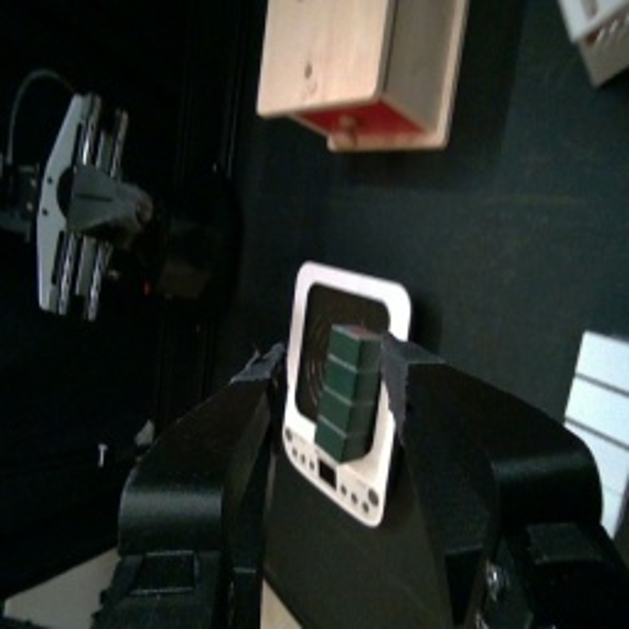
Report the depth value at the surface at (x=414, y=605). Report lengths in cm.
36.6 cm
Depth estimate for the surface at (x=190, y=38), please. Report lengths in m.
0.688 m
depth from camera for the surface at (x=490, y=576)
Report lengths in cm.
7.6 cm
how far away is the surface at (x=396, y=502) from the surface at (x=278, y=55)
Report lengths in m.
0.343 m
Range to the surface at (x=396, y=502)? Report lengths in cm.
38.2 cm
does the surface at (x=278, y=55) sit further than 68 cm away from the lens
No
